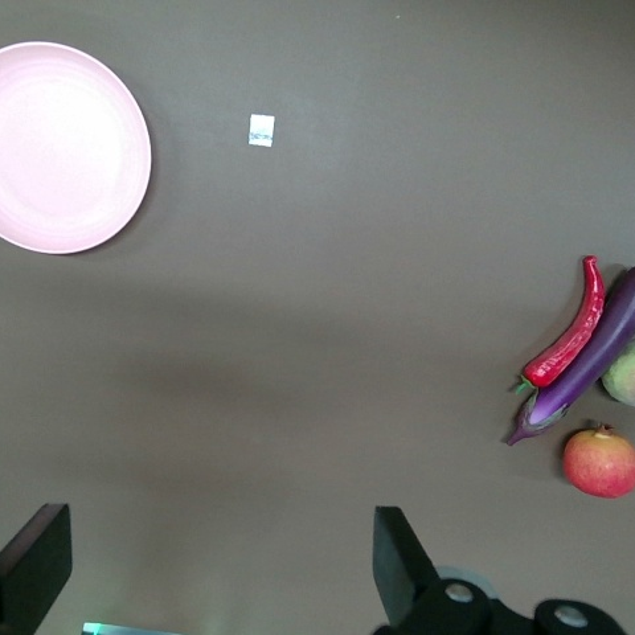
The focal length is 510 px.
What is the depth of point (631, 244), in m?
0.577
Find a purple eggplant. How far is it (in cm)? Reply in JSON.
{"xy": [630, 298], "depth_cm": 55.8}
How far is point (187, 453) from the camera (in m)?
0.615
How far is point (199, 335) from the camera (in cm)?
58.0
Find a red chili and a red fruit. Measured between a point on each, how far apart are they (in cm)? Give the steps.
Red chili: pixel (541, 371), depth ≈ 58.3 cm
Red fruit: pixel (601, 462), depth ≈ 58.2 cm
Offset in the image plane ≈ 12.5 cm
Depth offset = 58.3 - 58.2 = 0.1 cm
Distance = √(offset in the image plane² + depth offset²) = √(12.5² + 0.1²) = 12.5 cm
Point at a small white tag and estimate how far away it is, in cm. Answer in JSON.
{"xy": [259, 122], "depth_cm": 52.8}
